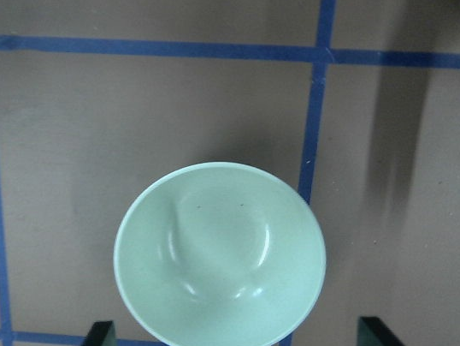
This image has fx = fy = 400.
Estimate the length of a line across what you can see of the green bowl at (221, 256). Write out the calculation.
Real size ≈ 13.3 cm
Edges: (114, 259), (325, 259)
Size in pixels = 325 - 114 = 211 px
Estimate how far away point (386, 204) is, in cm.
29.0
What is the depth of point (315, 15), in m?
0.260
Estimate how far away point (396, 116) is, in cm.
27.3
